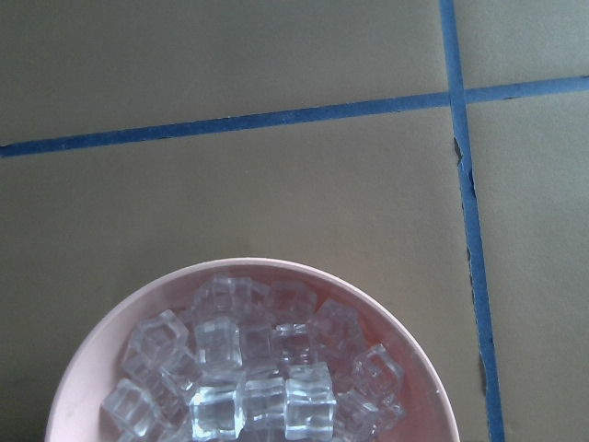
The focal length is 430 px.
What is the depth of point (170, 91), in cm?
31.7
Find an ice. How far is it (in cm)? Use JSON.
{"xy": [217, 335], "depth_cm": 24.9}
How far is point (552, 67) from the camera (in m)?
0.30
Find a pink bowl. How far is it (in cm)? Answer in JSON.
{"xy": [76, 418], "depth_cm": 22.7}
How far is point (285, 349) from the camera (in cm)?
25.1
